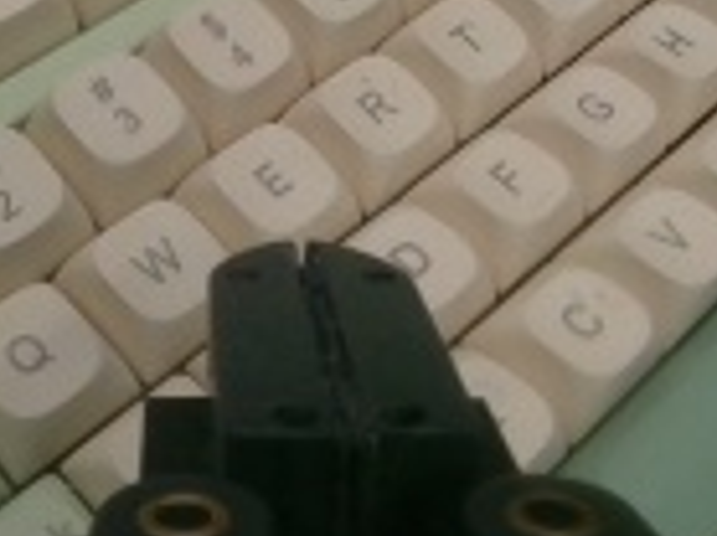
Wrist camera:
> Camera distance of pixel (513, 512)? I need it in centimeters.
Approximately 7.2 centimeters.
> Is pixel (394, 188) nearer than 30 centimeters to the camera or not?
yes
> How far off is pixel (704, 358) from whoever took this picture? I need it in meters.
Roughly 0.141 meters.
